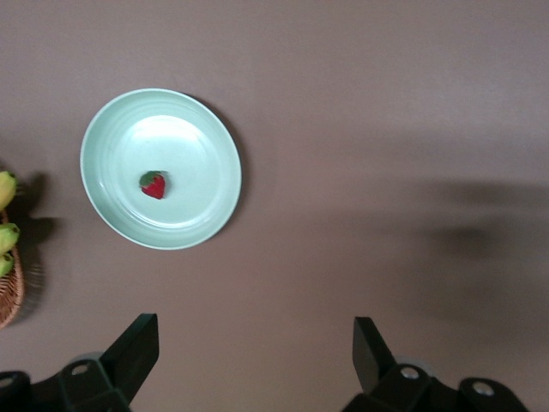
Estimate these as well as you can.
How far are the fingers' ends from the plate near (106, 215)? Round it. 13 in
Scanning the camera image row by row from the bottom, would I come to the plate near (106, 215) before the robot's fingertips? no
